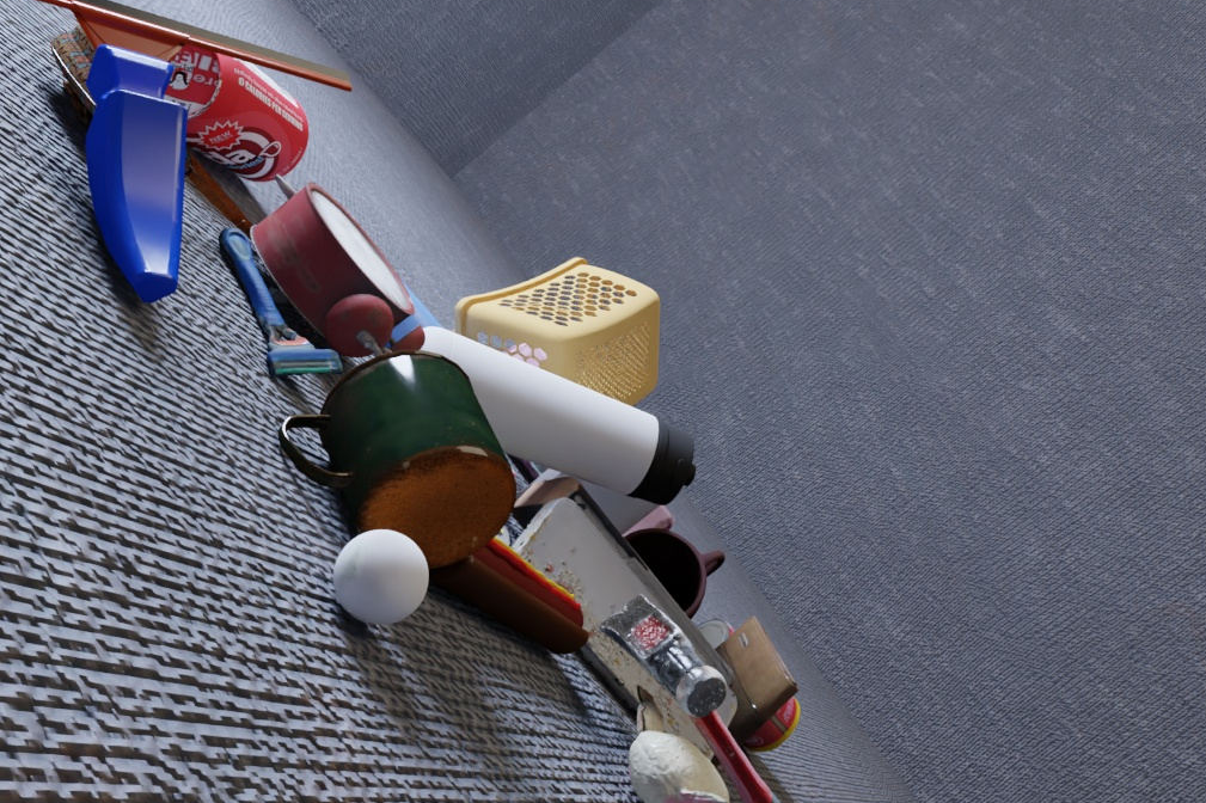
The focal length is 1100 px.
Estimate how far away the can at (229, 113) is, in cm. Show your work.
Opposite edges: (170, 59), (306, 148)
Actual size across the line of sight ~ 11.8 cm
Size in pixels = sqrt((306 - 170)**2 + (148 - 59)**2) = 163 px
Distance = focal length * actual size / size in pixels = 1100 * 11.8 / 163 = 79.6 cm
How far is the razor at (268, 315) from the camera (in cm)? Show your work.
Opposite edges: (221, 231), (332, 374)
Actual size across the line of sight ~ 10.7 cm
Size in pixels = sqrt((332 - 221)**2 + (374 - 231)**2) = 181 px
Distance = focal length * actual size / size in pixels = 1100 * 10.7 / 181 = 65.0 cm
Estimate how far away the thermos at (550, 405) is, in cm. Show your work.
Opposite edges: (404, 345), (695, 467)
Actual size across the line of sight ~ 23.7 cm
Size in pixels = sqrt((695 - 404)**2 + (467 - 345)**2) = 316 px
Distance = focal length * actual size / size in pixels = 1100 * 23.7 / 316 = 82.5 cm
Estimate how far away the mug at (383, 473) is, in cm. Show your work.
Opposite edges: (347, 372), (482, 547)
Actual size across the line of sight ~ 11.1 cm
Size in pixels = sqrt((482 - 347)**2 + (547 - 372)**2) = 221 px
Distance = focal length * actual size / size in pixels = 1100 * 11.1 / 221 = 55.2 cm
